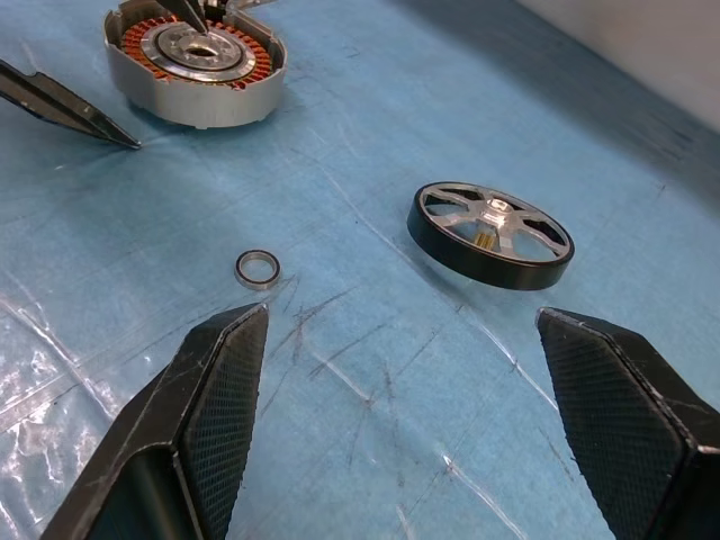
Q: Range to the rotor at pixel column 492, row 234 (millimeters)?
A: Looks like 215 millimeters.
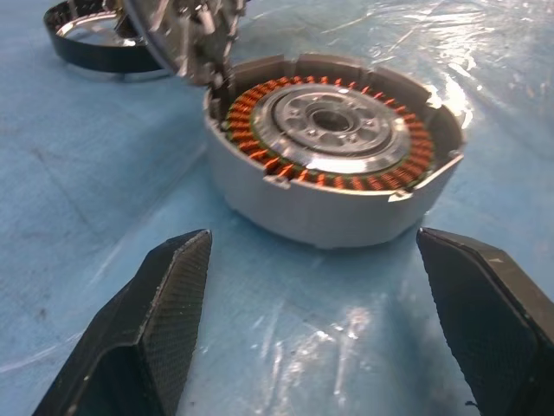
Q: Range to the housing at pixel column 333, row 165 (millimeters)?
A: Looks like 112 millimeters.
